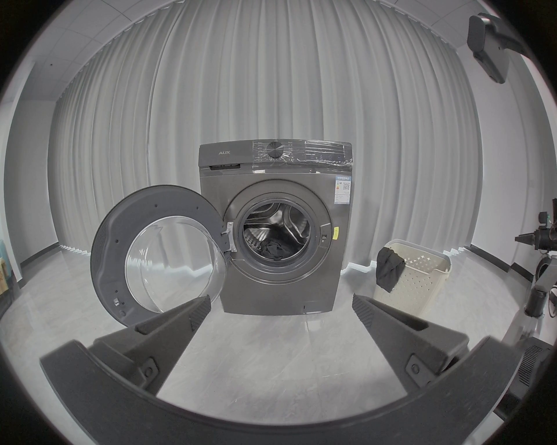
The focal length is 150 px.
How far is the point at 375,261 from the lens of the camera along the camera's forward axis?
1.127m

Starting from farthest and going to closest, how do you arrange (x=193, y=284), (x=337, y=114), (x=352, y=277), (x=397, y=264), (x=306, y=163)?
(x=352, y=277), (x=337, y=114), (x=397, y=264), (x=306, y=163), (x=193, y=284)

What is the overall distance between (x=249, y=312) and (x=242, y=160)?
733 millimetres

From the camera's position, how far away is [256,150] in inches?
19.87

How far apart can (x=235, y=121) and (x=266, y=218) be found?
674mm

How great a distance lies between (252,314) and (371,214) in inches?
40.77

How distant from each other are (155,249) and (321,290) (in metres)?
0.693

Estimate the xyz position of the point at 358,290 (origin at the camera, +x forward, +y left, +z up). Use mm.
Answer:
(894, -542, -465)

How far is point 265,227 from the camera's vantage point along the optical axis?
90.5 centimetres

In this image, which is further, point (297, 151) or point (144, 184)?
point (144, 184)

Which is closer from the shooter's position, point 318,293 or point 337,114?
point 318,293

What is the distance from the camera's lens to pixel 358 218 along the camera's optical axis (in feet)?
3.496

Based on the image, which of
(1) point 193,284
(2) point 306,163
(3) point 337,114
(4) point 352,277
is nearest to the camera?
(1) point 193,284

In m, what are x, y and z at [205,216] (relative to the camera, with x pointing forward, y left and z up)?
(0.463, 0.240, 0.017)

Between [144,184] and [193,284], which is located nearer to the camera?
[193,284]

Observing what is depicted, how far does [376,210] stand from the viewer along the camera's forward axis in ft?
3.234

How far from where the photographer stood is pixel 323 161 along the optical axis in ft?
1.672

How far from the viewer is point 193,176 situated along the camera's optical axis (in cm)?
90.1

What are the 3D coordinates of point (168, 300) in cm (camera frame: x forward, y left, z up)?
(35.2, 32.3, -23.4)

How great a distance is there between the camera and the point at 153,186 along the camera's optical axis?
1.048ft

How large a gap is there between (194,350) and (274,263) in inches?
22.41

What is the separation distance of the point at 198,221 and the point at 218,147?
28.7cm

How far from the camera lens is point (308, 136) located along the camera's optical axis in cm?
90.5
